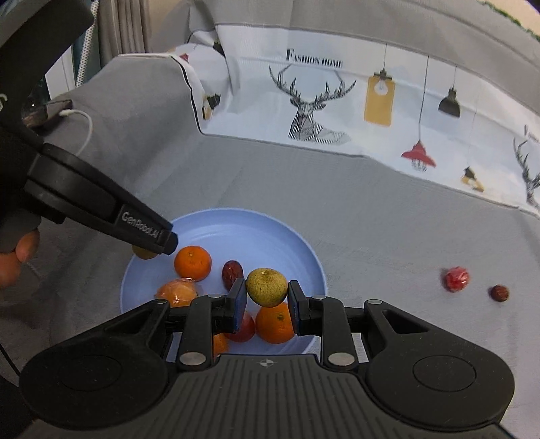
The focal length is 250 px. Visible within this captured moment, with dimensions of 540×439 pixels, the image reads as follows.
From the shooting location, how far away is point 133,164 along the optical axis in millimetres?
329

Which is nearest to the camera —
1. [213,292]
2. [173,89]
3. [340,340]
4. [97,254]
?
[340,340]

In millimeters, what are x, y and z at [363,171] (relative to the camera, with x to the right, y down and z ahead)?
(164, -95, 403)

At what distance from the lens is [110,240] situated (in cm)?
28.4

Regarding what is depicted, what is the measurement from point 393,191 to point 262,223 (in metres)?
0.231

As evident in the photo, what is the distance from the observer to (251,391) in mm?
46

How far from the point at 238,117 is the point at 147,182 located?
25.8 cm

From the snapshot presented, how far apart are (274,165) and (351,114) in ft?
0.739

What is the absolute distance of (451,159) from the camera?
42.5 centimetres

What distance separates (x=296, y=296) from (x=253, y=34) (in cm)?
57.7

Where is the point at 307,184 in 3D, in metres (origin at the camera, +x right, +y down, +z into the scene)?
(0.059, -0.063, 0.373)

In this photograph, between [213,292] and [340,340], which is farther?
[213,292]

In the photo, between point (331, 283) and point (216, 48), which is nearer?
point (331, 283)

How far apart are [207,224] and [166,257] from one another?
0.061m

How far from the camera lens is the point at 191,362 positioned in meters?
0.055

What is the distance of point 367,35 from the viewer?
398mm

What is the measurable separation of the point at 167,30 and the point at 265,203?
2.070ft

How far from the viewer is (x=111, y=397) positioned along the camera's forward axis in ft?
0.122

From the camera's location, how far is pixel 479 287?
242 millimetres

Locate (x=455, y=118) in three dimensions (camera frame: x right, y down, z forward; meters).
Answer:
(0.412, -0.238, 0.405)

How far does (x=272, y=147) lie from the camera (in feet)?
1.472

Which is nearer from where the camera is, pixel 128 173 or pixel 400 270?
pixel 400 270

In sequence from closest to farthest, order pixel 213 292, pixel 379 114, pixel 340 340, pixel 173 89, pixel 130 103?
pixel 340 340
pixel 213 292
pixel 130 103
pixel 173 89
pixel 379 114
